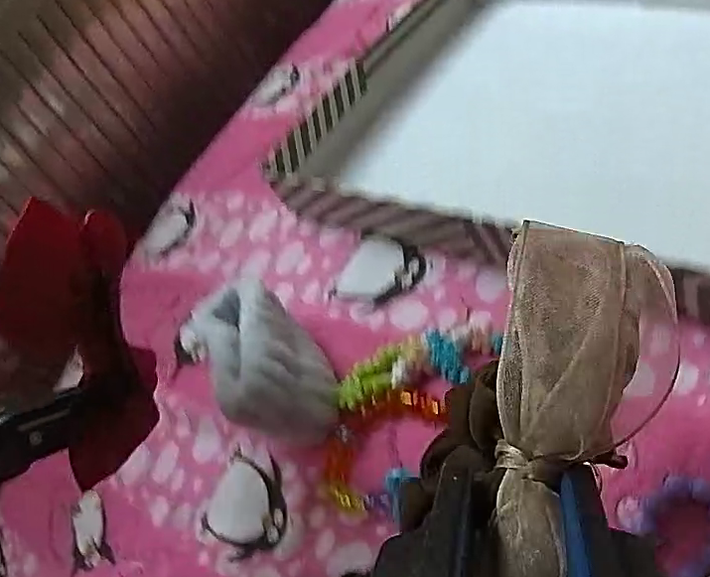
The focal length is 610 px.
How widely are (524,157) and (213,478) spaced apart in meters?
0.223

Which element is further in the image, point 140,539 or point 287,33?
point 287,33

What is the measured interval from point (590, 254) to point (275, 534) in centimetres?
18.9

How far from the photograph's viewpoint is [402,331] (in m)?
0.276

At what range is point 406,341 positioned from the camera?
0.269 meters

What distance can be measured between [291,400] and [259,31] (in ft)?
1.735

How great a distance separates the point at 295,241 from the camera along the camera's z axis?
1.159 feet

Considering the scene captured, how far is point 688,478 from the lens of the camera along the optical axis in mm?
173

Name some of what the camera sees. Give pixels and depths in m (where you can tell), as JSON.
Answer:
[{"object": "sheer taupe ribbon", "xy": [567, 341], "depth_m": 0.114}, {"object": "multicoloured bead bracelet", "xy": [397, 378]}, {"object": "grey fluffy scrunchie", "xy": [268, 360], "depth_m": 0.247}, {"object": "shallow striped box", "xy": [647, 120], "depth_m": 0.276}]

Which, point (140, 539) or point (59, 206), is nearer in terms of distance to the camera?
point (140, 539)

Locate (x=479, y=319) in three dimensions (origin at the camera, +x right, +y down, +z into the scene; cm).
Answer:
(5.3, 1.3, 25.8)

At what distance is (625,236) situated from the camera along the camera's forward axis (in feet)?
0.796

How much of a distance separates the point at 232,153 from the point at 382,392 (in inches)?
10.29

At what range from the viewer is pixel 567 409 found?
4.35 inches

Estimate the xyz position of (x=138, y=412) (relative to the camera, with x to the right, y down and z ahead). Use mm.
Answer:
(-87, 47, 230)

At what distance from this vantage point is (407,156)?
347 millimetres

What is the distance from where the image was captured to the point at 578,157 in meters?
0.284

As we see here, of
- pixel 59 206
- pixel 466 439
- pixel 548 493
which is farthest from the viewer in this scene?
pixel 59 206
